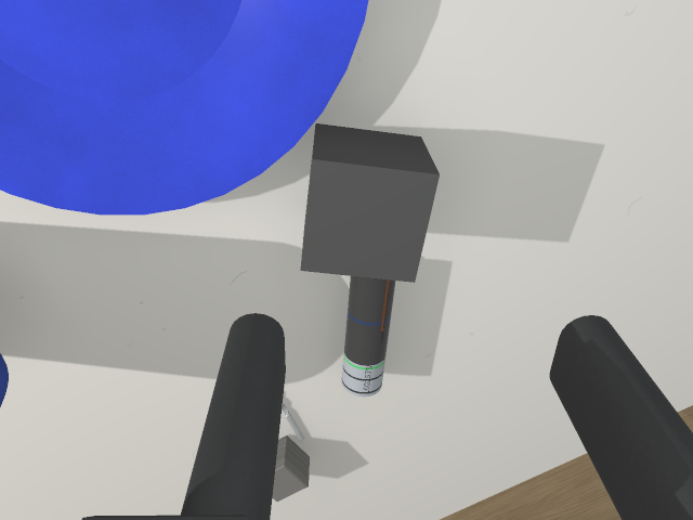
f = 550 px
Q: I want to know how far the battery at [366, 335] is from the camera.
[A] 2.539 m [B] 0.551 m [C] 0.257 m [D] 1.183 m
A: C
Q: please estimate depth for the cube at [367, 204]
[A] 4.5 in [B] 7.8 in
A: B
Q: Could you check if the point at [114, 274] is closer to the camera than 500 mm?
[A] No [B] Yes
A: B
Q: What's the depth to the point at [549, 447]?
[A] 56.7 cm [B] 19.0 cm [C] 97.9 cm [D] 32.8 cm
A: D
